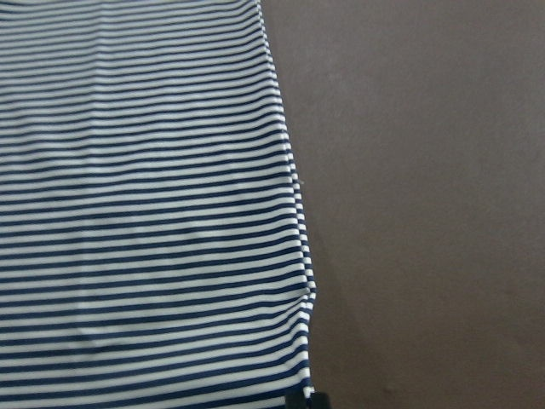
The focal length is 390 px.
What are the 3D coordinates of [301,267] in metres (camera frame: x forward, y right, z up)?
(0.198, 0.014, -0.033)

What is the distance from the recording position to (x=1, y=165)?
0.761 ft

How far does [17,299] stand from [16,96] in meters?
0.131

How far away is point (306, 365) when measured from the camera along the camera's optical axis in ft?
0.579

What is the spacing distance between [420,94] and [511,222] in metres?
0.091

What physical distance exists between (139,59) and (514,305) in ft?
0.852

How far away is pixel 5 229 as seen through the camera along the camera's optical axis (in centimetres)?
21.7

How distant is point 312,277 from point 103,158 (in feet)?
0.456

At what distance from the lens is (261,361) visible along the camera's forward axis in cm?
18.4

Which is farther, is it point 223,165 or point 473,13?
point 473,13

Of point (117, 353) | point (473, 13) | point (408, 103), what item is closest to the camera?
point (117, 353)

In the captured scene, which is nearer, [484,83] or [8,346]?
[8,346]

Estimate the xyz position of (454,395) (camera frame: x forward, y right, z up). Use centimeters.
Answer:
(18.0, 8.3, -8.8)

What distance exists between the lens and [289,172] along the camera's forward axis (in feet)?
0.710

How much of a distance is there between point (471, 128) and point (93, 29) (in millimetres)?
253

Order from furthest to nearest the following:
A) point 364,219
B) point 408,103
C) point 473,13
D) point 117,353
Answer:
point 473,13 > point 408,103 > point 364,219 > point 117,353

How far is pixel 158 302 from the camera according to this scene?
19.9 centimetres

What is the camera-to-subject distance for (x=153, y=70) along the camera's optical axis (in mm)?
253

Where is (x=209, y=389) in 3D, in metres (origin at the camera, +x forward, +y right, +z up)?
(0.180, -0.030, -0.085)

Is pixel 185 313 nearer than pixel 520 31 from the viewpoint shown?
Yes

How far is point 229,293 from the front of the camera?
198 millimetres

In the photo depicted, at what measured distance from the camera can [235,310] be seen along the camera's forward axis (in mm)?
196

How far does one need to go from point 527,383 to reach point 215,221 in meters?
0.169
